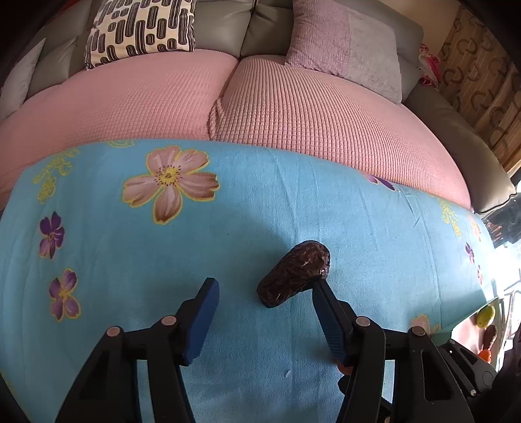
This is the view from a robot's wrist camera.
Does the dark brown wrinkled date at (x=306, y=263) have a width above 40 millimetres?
No.
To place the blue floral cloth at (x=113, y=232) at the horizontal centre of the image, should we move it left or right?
Right.
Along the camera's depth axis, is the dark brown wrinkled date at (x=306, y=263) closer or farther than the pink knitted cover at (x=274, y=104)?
Closer.
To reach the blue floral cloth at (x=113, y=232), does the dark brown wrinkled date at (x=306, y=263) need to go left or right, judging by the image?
Left.
